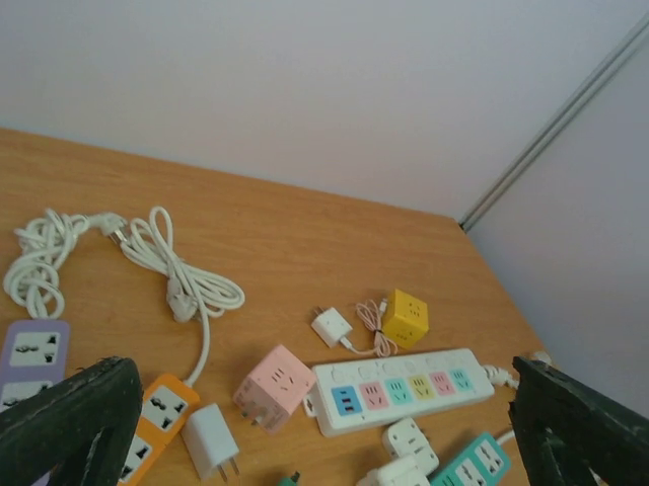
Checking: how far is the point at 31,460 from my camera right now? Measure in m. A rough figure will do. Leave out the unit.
0.06
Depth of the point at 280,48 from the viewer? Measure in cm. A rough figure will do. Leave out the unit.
60
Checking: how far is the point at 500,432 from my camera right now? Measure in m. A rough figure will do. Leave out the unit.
0.58
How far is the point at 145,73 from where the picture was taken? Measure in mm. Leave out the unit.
577
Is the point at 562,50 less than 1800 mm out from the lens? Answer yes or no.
yes
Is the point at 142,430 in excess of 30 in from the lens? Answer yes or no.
no
